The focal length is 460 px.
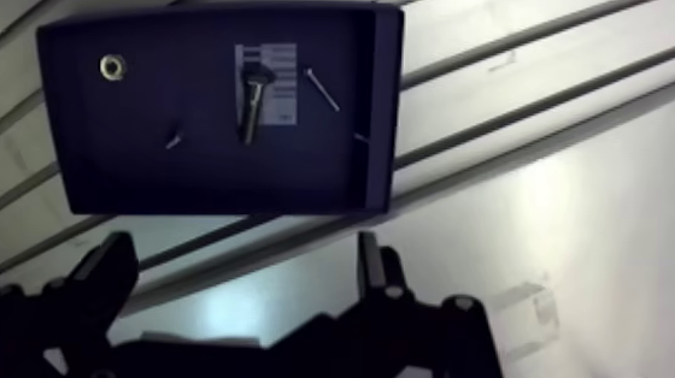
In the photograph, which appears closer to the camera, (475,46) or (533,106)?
(475,46)

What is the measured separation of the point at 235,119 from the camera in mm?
276

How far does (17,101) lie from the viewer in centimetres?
26.1

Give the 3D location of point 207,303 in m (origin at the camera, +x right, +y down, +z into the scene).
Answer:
(-0.099, 0.088, 0.337)

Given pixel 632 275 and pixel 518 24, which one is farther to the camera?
pixel 632 275

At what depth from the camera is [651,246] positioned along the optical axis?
34.1cm

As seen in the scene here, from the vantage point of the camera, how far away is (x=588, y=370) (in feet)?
1.369

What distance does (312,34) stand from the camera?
10.01 inches

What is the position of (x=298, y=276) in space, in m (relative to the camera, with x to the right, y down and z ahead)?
(-0.028, 0.063, 0.330)

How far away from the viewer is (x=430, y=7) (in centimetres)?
25.5

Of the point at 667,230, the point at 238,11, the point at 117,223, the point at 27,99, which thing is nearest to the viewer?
the point at 238,11

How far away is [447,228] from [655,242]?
20.9 centimetres

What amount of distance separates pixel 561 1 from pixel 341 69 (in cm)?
15.0

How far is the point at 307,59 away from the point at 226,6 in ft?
0.196

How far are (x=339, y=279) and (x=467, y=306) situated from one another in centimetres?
22.2

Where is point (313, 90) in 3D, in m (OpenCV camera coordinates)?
(-0.014, -0.058, 0.270)

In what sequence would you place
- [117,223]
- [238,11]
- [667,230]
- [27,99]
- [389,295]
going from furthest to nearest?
[667,230] > [117,223] > [27,99] > [238,11] > [389,295]

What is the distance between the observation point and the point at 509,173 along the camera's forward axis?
0.300 m

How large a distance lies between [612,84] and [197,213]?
0.981 feet

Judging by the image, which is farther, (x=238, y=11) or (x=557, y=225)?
(x=557, y=225)

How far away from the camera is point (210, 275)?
1.094 feet

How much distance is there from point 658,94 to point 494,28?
0.152 meters

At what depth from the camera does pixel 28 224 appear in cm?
30.8
